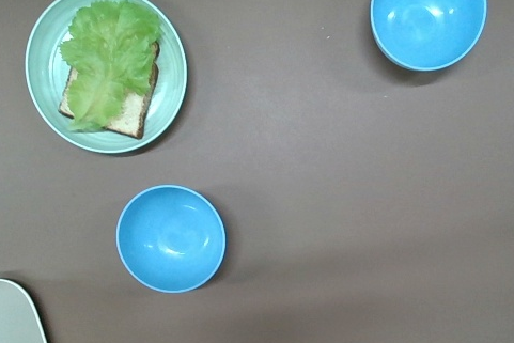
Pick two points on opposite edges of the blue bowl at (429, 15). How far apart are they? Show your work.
Real size ≈ 13.3 cm
Opposite edges: (371, 21), (484, 21)
Size in pixels = 484 − 371 = 113 px
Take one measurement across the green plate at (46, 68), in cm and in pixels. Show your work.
Real size ≈ 19.8 cm
Opposite edges: (26, 69), (186, 69)
Size in pixels = 186 − 26 = 160 px
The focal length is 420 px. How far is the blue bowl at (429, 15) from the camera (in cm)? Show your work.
Depth = focal length × real size / size in pixels = 420 × 13.3 / 113 = 49.4 cm
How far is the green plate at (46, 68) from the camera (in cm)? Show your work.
Depth = focal length × real size / size in pixels = 420 × 19.8 / 160 = 52.0 cm
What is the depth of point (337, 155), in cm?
54.9
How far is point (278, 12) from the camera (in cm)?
52.4
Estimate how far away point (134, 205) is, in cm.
50.9
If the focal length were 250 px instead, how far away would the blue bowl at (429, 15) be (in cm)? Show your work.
Depth = focal length × real size / size in pixels = 250 × 13.3 / 113 = 29.4 cm
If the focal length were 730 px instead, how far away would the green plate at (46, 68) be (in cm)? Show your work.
Depth = focal length × real size / size in pixels = 730 × 19.8 / 160 = 90.3 cm
